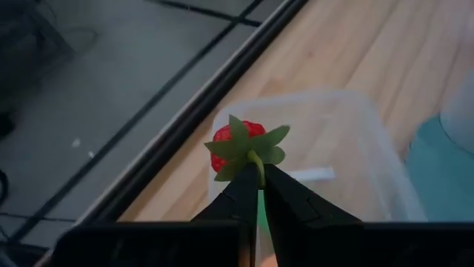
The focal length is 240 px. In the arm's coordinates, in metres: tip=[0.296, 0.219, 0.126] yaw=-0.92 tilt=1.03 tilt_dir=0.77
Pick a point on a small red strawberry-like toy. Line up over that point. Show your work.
Small red strawberry-like toy: at (235, 144)
Where the gripper would land: (278, 248)
Offset right in the picture ≈ -0.012 m
Offset up in the picture ≈ 0.020 m
Picture right, in the arm's axes = (cos(yaw), sin(yaw)) = (cos(-0.92), sin(-0.92)) = (0.606, -0.796)
Picture up, in the arm's axes = (-sin(yaw), cos(yaw)) = (0.796, 0.606)
Move = offset right × picture right + offset up × picture up = -0.012 × (0.606, -0.796) + 0.020 × (0.796, 0.606) = (0.009, 0.022) m
New position = tip + move = (0.296, 0.219) + (0.009, 0.022) = (0.305, 0.241) m
Length of the move = √(0.009² + 0.022²) = 0.024 m
Lined up to begin with (within 0.02 m)? 0.024 ≥ 0.02, so no
